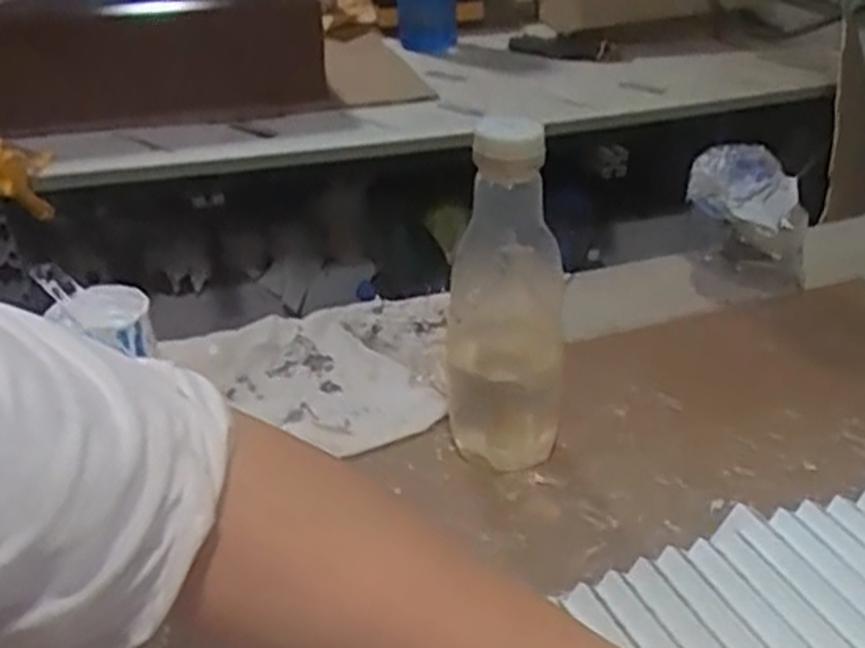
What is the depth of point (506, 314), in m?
0.55
